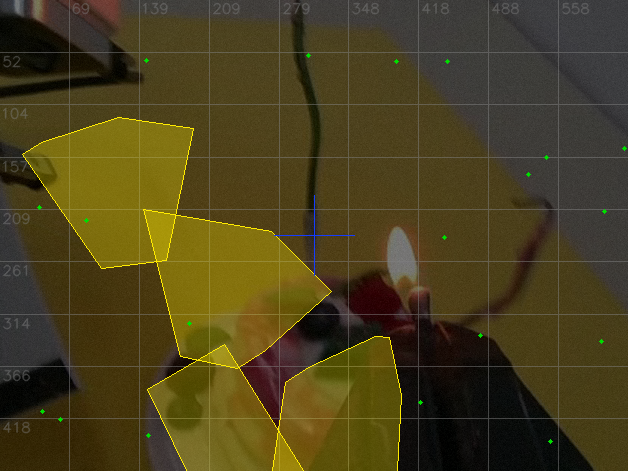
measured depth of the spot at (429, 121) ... 50.3cm
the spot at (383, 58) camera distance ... 55.7cm
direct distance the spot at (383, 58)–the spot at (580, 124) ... 24.9cm
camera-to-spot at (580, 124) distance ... 64.1cm
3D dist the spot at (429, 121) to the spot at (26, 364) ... 40.1cm
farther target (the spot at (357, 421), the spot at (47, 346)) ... The spot at (47, 346)
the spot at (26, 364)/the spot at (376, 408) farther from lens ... The spot at (26, 364)
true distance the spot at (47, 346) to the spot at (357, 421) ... 12.8cm
